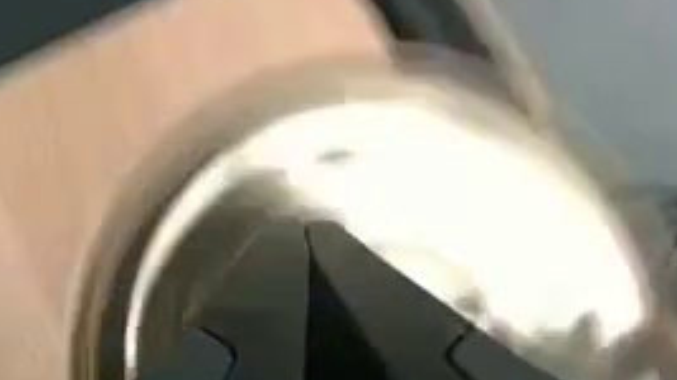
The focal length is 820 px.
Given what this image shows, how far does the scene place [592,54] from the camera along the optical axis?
1.131 m

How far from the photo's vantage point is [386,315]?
0.262ft

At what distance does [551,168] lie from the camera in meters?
0.124

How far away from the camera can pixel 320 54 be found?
0.681 ft

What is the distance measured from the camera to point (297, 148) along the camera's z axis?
0.120 m

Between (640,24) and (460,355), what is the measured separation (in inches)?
46.00

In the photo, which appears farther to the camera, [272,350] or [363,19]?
[363,19]

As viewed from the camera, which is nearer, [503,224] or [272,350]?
[272,350]

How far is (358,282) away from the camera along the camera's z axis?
87 millimetres

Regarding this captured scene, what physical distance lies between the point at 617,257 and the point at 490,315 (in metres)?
0.020

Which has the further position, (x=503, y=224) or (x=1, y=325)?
(x=1, y=325)

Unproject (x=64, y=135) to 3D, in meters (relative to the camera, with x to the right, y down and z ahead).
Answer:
(-0.068, -0.013, 0.197)

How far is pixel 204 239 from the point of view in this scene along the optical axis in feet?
0.386

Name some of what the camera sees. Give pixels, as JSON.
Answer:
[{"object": "silver-topped tin", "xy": [401, 254]}]

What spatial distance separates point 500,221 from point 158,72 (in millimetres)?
111

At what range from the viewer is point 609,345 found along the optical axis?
0.120 metres

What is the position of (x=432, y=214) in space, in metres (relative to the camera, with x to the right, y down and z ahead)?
(0.013, 0.003, 0.120)
